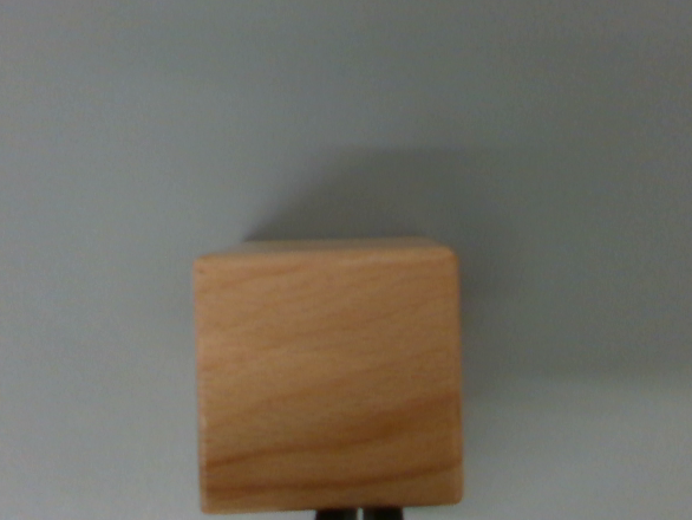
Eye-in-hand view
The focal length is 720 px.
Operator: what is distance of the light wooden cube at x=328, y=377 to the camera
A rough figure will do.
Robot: 0.11 meters
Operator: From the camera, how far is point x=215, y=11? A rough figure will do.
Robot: 0.15 meters
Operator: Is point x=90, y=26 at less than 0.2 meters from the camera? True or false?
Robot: true
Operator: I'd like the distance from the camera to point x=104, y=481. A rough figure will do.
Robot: 0.17 meters
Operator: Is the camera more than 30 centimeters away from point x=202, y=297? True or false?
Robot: false
